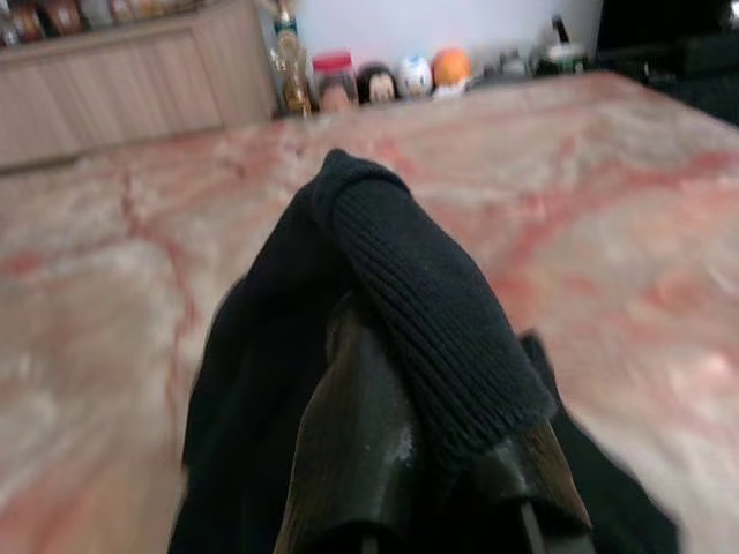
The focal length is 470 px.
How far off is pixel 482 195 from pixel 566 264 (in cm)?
13.6

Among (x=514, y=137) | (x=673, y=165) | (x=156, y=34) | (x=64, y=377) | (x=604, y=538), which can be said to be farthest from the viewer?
(x=156, y=34)

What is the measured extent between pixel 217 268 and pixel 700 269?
1.270ft

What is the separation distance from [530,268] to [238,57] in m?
0.842

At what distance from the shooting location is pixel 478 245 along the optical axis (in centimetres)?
39.3

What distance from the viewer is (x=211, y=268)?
43.4 centimetres

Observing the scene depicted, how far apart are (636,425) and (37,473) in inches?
13.32

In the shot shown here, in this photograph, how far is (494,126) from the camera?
2.014 ft

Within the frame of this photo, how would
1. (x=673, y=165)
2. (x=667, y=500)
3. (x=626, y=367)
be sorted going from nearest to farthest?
(x=667, y=500)
(x=626, y=367)
(x=673, y=165)

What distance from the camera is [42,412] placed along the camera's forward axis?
31.5cm

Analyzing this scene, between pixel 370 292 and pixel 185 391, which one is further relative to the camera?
pixel 185 391

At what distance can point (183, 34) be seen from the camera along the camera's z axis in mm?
740

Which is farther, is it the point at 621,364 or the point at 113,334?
the point at 113,334

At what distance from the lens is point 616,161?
1.570 feet

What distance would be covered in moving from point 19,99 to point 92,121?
117 mm

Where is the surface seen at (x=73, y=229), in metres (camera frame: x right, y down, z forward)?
(-0.362, -0.056, 0.559)

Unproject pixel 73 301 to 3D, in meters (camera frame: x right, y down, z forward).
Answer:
(-0.275, 0.024, 0.424)

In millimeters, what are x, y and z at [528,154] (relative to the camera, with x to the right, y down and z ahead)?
(173, -136, 526)

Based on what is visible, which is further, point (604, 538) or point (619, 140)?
point (619, 140)

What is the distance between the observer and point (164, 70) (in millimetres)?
766

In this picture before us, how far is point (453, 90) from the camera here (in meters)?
1.148

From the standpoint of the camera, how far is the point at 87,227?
0.556 m

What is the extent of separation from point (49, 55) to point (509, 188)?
2.527 feet
